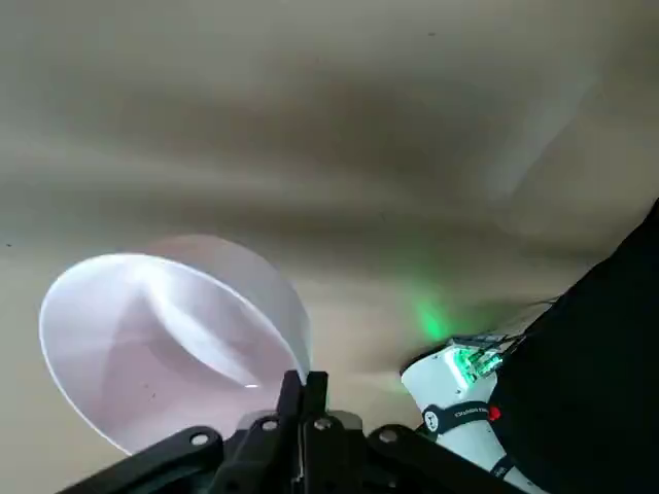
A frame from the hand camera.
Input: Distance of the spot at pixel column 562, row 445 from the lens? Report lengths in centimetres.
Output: I'd estimate 72.1 centimetres.
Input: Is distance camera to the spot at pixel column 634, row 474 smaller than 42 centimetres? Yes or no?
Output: no
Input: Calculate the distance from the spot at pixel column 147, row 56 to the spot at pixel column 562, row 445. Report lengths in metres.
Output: Around 0.865 metres, point to point.
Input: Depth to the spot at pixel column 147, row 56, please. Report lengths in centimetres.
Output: Roughly 30.8 centimetres.
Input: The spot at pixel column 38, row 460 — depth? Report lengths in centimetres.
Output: It's roughly 71.5 centimetres from the lens.
